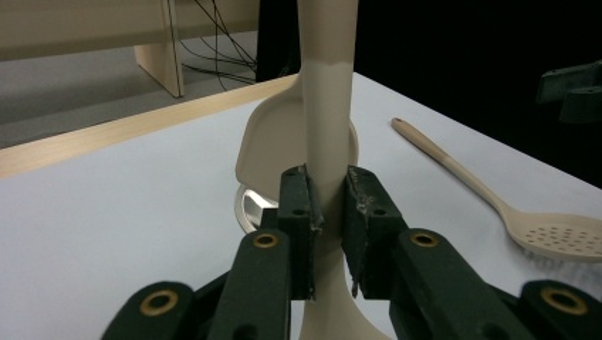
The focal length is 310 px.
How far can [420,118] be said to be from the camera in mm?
560

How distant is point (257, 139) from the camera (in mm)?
246

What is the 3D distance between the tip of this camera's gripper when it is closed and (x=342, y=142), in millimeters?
34

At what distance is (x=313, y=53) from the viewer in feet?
0.26

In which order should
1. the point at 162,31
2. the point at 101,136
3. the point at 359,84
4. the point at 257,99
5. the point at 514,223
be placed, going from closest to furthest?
the point at 514,223 < the point at 101,136 < the point at 257,99 < the point at 359,84 < the point at 162,31

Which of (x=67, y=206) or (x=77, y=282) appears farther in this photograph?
(x=67, y=206)

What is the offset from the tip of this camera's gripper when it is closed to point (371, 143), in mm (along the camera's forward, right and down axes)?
(363, 99, -48)

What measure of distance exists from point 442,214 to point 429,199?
0.03 m

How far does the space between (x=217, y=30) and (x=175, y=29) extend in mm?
239

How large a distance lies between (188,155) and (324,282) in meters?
0.35

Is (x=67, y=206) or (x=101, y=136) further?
(x=101, y=136)

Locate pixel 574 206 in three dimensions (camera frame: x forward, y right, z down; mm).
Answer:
(412, 368, 48)

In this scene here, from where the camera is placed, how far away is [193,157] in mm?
397

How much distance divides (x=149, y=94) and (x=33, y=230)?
5.548 feet

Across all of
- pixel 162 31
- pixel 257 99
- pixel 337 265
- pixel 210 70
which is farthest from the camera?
pixel 210 70

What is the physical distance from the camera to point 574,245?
1.044 ft

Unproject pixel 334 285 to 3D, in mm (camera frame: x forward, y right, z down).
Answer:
(95, 10, 36)

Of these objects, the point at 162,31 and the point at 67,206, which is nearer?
the point at 67,206

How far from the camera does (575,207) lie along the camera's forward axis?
410mm

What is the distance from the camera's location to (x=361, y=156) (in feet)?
1.47

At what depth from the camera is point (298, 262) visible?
0.07 metres

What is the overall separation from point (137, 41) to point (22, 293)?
1531mm

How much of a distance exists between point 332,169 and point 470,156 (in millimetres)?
470

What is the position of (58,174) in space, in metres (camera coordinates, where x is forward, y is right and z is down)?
(0.342, -0.271, 0.005)

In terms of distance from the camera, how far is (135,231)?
297 mm

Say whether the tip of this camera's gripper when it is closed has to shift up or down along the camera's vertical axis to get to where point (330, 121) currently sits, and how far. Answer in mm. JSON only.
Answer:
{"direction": "up", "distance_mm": 20}

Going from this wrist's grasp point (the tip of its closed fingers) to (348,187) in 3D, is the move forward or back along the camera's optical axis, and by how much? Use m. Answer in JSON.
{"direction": "back", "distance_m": 0.029}
